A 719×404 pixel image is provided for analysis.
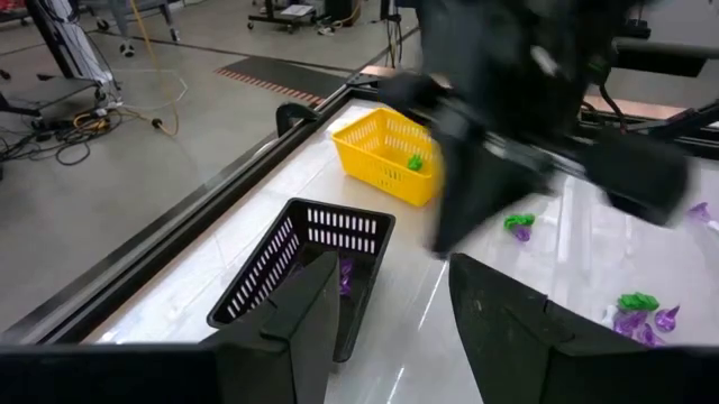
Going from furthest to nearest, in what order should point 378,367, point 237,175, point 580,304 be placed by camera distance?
point 237,175, point 580,304, point 378,367

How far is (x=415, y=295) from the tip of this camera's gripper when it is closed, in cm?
24.8

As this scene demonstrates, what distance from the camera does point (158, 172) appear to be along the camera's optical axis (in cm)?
205.0

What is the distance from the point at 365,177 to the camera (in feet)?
1.546

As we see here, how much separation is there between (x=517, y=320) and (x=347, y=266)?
1.008 feet

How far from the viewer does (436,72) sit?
0.175 meters

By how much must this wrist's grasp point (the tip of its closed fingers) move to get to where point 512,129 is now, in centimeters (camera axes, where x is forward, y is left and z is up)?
(7.1, -6.5, 5.7)

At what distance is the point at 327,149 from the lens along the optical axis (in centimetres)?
55.1

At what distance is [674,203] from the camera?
14.2cm

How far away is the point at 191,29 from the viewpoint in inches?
167.83

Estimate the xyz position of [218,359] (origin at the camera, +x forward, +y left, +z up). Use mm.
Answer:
(35, 14, -15)

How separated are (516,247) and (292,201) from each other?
0.793 ft

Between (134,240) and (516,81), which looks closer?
(516,81)

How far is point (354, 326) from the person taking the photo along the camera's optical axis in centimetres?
27.6

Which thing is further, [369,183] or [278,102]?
[278,102]

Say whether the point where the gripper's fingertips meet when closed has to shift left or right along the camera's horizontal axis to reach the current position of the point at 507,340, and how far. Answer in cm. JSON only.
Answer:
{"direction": "right", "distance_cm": 1.8}

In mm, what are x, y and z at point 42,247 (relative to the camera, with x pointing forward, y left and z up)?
(1615, 1439, -189)

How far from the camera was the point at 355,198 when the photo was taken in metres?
0.461

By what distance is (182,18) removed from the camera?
183.75 inches

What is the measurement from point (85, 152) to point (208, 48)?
194.9cm

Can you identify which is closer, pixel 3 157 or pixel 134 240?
pixel 134 240

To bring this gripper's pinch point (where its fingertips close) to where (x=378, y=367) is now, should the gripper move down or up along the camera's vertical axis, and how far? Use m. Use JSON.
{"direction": "down", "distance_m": 0.112}

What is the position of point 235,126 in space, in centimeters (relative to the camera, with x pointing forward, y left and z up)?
(243.2, 85.4, 53.0)

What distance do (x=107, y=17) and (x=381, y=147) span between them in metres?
4.767

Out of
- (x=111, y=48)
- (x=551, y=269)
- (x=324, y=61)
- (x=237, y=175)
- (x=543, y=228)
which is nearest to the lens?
(x=551, y=269)

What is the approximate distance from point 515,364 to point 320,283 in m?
0.043

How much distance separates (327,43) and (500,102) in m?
3.938
